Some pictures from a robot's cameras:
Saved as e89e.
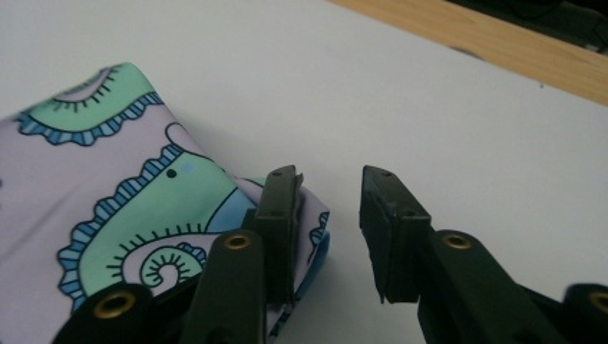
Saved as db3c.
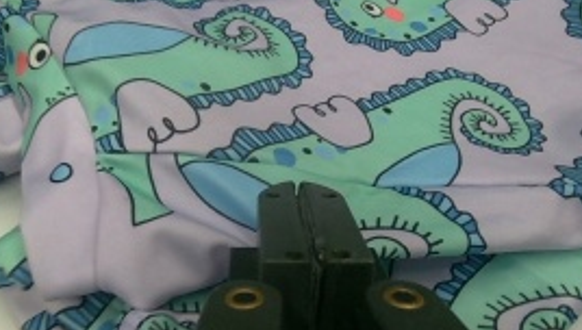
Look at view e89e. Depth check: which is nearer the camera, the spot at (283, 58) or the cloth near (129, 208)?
The cloth near (129, 208)

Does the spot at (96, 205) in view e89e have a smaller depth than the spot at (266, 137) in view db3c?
Yes

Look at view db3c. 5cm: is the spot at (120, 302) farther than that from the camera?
Yes

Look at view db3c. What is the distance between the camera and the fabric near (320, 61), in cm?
16.9cm

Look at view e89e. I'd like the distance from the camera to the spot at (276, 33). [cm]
20.3cm

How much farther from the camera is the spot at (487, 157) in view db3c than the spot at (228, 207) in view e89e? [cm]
5.5cm

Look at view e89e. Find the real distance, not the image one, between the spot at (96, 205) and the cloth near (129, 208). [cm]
1.0cm

